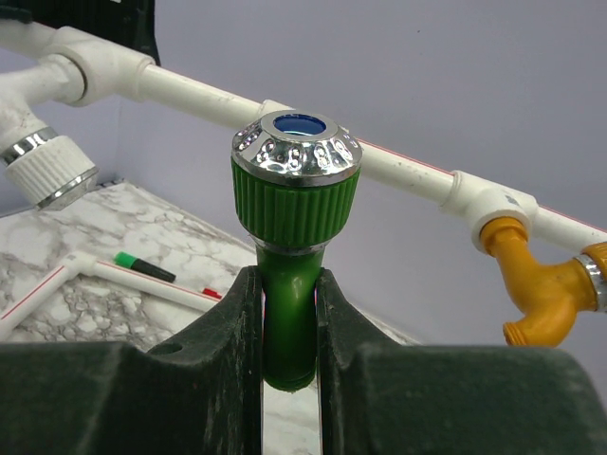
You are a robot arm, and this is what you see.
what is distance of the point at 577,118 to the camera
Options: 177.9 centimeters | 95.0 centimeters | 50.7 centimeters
50.7 centimeters
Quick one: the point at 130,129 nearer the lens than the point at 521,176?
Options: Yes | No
No
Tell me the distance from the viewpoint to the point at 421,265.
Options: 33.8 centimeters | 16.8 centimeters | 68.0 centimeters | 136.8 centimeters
68.0 centimeters
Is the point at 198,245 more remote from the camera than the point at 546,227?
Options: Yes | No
Yes
